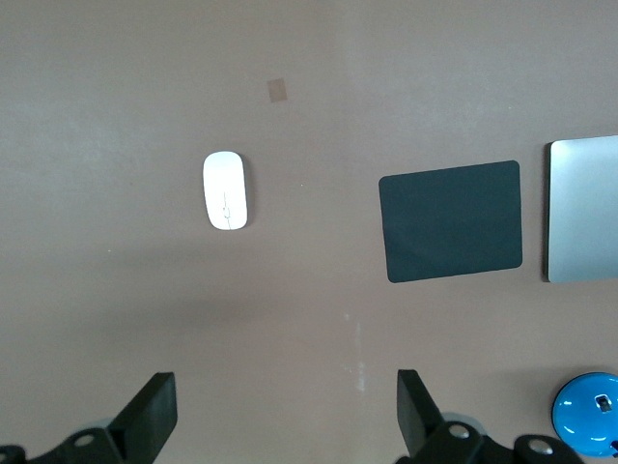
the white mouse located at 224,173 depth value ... 21.1 in
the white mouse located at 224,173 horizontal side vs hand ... Left
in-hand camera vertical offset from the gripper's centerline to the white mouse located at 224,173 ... 4.7 in up
